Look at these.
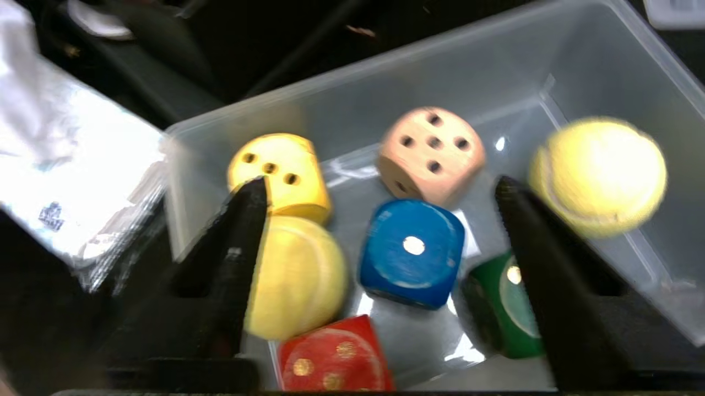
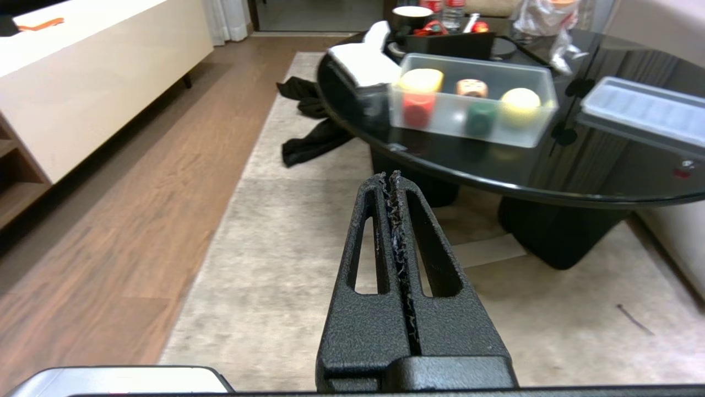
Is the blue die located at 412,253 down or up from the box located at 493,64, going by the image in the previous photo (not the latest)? down
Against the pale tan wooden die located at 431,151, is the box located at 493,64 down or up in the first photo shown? up
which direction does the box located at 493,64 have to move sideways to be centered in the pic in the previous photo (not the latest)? left
